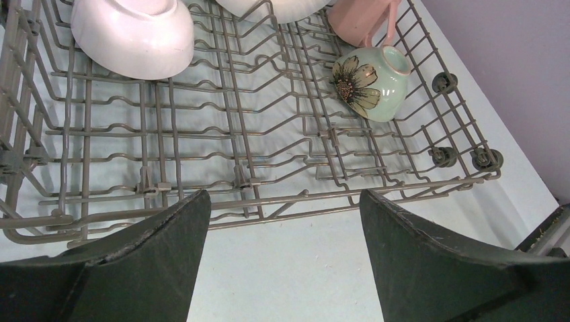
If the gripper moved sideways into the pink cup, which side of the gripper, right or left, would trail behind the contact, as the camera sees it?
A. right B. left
B
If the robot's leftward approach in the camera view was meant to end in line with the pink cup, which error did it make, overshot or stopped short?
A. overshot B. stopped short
A
